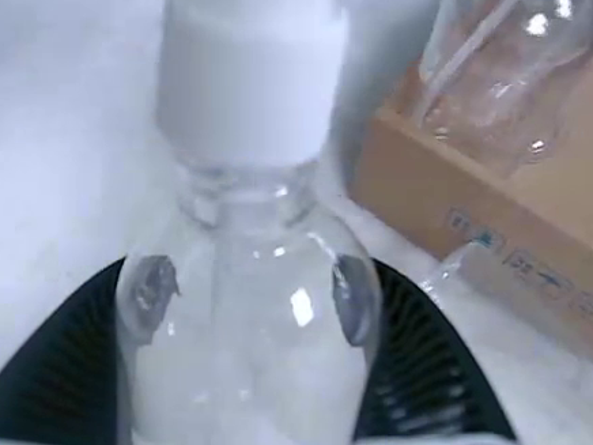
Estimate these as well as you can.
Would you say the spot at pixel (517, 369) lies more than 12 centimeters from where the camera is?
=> yes
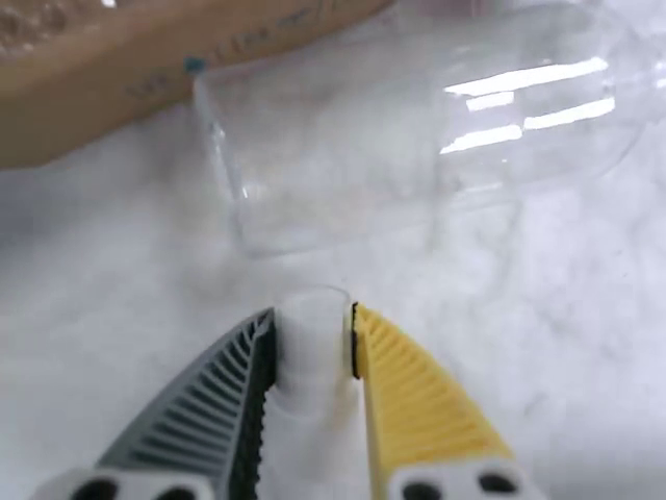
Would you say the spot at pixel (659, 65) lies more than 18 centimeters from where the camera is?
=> no
